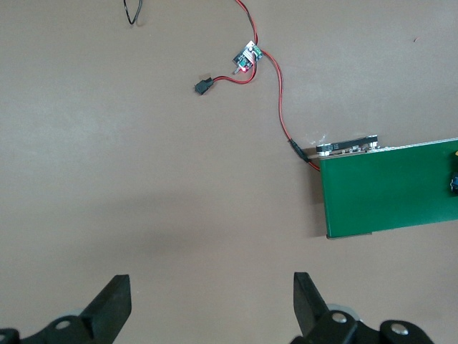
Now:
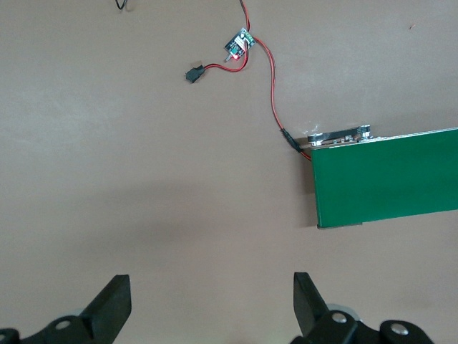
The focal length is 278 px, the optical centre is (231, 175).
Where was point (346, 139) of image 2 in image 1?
[353, 149]
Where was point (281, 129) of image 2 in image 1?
[289, 139]
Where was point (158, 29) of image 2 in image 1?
[168, 43]
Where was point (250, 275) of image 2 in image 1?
[258, 286]
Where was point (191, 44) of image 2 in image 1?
[200, 57]
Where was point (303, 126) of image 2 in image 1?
[311, 136]
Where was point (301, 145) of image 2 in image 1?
[309, 156]
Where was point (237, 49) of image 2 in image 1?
[245, 62]
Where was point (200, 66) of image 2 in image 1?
[209, 78]
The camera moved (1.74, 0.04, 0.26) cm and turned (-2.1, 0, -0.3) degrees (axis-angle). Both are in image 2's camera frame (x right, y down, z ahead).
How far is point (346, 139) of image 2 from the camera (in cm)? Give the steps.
Match in image 1: (353, 149)
Lens distortion: small
Corrected for the turn = (353, 149) rotated by (2.1, 0, 0.3) degrees = (354, 139)
Shift in x = 354 - 346 = 8 px, too small to triangulate
Depth by eye ≈ 50.3 cm
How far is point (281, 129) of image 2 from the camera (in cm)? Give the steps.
Match in image 1: (289, 139)
Lens distortion: small
Corrected for the turn = (289, 139) rotated by (2.1, 0, 0.3) degrees = (290, 129)
Shift in x = 290 - 281 = 9 px, too small to triangulate
Depth by eye ≈ 55.4 cm
